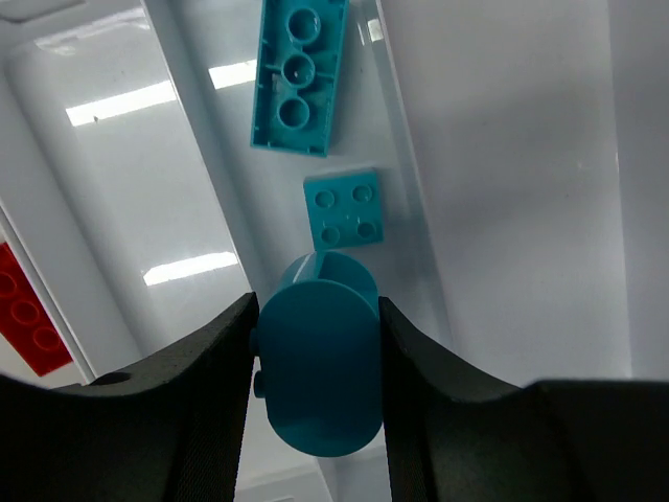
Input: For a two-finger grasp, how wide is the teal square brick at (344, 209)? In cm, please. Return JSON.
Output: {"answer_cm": 3.2}
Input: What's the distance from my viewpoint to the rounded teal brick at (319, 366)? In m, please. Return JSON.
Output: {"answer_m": 0.123}
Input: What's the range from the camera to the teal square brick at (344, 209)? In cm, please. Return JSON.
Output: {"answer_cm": 17.8}
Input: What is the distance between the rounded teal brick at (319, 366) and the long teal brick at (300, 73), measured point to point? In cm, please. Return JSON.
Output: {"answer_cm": 11.1}
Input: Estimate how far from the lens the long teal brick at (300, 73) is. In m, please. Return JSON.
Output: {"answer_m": 0.160}
